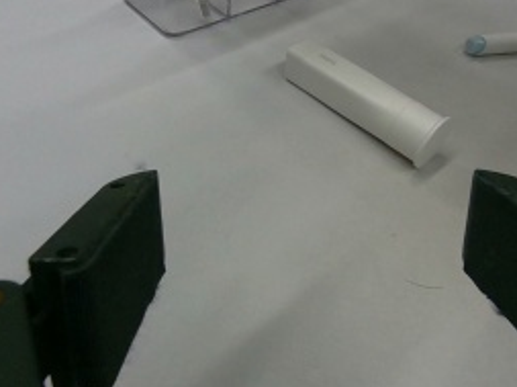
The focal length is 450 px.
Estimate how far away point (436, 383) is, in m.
0.145
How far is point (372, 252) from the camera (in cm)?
17.7
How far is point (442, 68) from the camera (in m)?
0.273
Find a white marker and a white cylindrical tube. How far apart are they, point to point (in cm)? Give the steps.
White marker: pixel (495, 44), depth ≈ 28.2 cm
White cylindrical tube: pixel (401, 121), depth ≈ 20.3 cm
Difference in the image plane ≈ 10.0 cm
Depth difference = 28.2 − 20.3 = 7.9 cm
Distance = √(difference in the image plane² + depth difference²) = √(10.0² + 7.9²) = 12.7 cm
